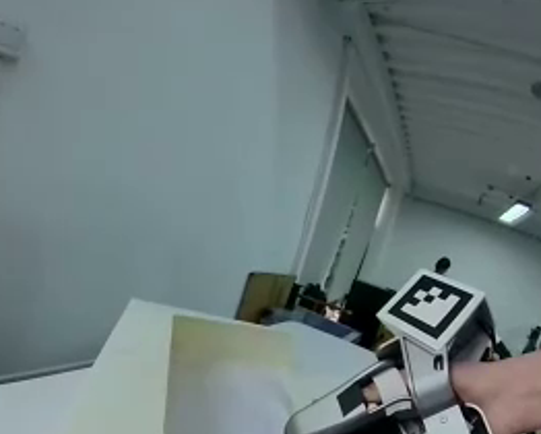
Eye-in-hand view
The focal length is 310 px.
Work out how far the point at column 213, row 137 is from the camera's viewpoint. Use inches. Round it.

approximately 48 in

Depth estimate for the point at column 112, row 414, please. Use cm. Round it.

approximately 14 cm

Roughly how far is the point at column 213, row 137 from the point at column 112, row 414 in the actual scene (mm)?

approximately 1161 mm

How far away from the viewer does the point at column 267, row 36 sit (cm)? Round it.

approximately 142 cm

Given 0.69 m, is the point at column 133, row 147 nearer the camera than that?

no

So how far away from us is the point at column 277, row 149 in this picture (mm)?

approximately 1675 mm

